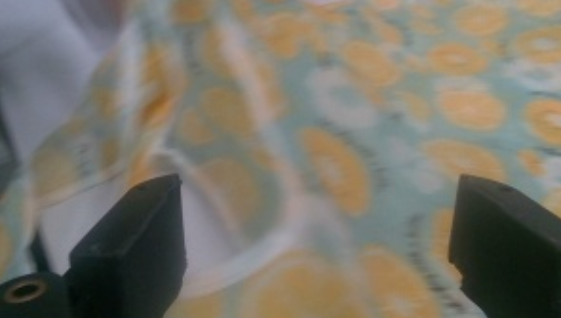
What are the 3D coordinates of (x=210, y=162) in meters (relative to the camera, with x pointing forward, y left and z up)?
(0.271, 0.046, -0.003)

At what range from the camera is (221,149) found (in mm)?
277

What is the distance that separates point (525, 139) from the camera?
0.277 m

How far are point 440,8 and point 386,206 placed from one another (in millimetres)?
245

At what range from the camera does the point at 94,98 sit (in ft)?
1.057

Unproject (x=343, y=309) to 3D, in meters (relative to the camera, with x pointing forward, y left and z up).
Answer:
(0.199, -0.031, -0.074)

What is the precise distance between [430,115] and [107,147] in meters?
0.232

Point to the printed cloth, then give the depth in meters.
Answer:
(335, 237), 0.231 meters

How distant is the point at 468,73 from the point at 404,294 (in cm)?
20.4

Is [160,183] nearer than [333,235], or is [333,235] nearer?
[160,183]

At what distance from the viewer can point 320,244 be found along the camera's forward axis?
0.747 ft

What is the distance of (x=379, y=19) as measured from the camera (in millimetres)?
385

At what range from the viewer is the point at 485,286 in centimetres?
8.5

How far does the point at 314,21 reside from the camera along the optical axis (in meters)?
0.373

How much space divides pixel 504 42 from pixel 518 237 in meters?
0.329

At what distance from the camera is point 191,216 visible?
25.1cm

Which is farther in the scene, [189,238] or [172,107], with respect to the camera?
[172,107]

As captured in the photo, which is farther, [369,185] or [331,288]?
[369,185]
